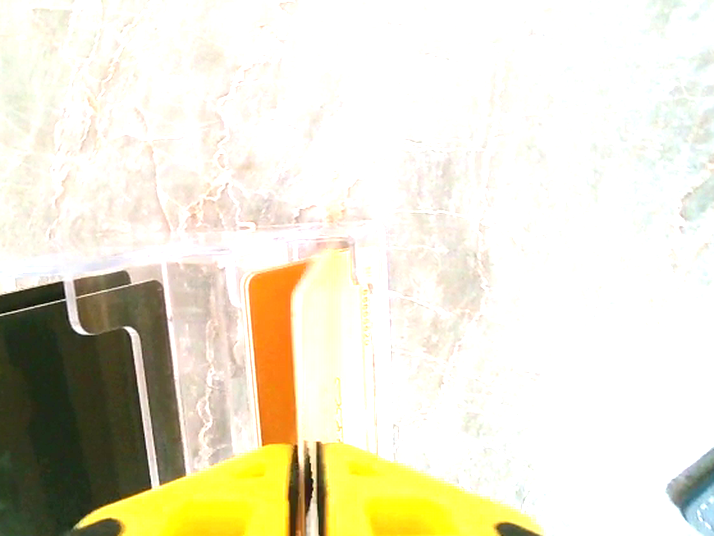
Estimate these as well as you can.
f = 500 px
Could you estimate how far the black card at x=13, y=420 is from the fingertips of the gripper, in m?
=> 0.054
